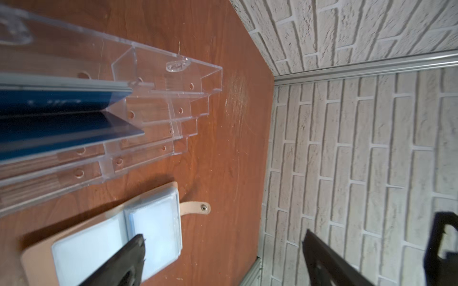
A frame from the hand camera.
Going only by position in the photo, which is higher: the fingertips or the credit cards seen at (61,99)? The credit cards seen at (61,99)
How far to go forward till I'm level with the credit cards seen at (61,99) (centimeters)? 3.0 cm
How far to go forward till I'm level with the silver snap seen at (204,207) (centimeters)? 14.2 cm
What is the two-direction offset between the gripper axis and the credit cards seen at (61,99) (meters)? Left: 0.092 m, up: 0.070 m
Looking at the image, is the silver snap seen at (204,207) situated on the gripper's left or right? Left
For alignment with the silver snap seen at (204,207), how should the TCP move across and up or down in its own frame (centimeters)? Left: 3.7 cm, down: 12.6 cm
